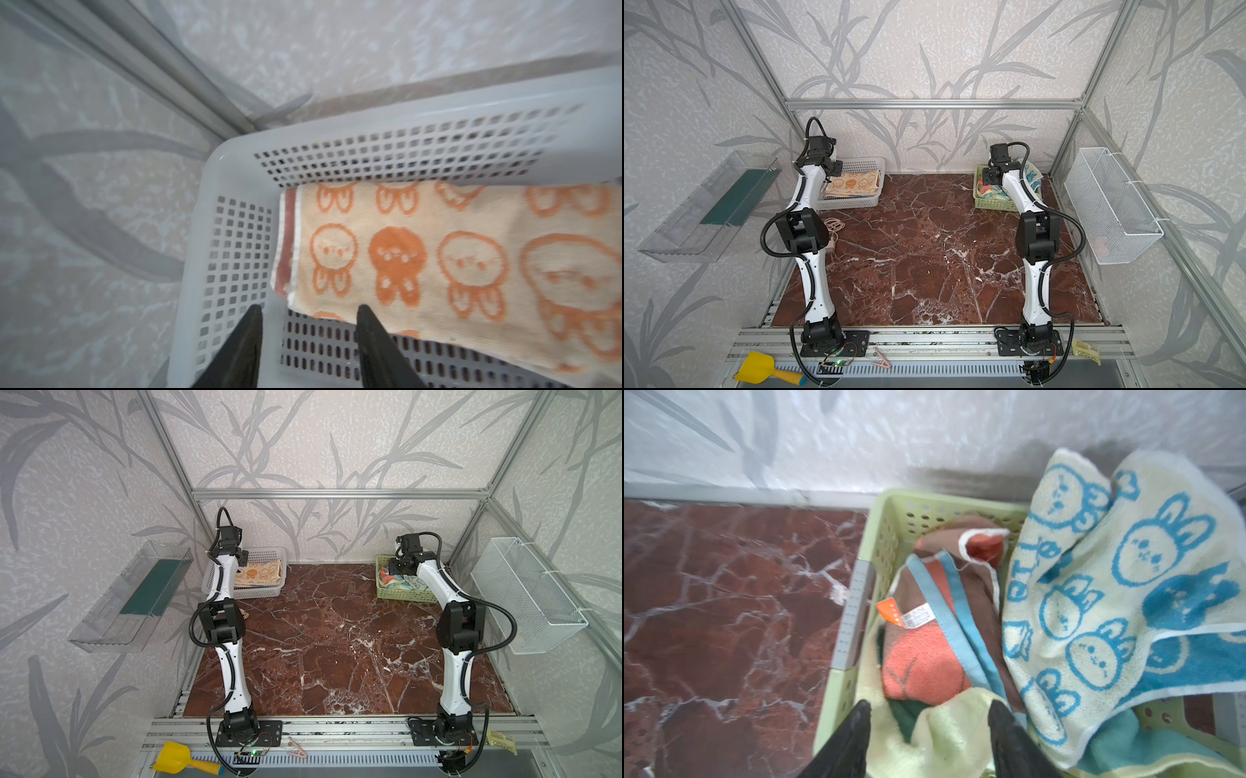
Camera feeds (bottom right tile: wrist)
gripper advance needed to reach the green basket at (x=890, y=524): 142 millimeters
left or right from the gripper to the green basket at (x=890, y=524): left
